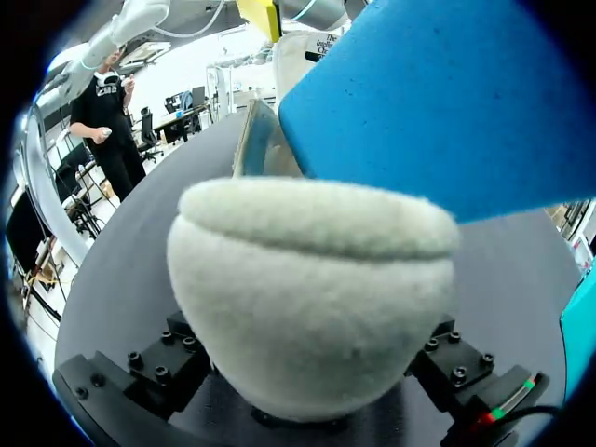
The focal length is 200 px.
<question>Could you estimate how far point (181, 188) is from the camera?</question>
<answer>~25.7 centimetres.</answer>
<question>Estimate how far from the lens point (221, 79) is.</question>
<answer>~136.4 centimetres.</answer>
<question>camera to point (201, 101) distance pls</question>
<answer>~160.8 centimetres.</answer>
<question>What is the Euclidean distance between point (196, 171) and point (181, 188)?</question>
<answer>~5.4 centimetres.</answer>
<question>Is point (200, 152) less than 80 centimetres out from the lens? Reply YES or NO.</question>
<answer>YES.</answer>
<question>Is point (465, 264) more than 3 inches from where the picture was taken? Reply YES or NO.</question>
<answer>YES.</answer>
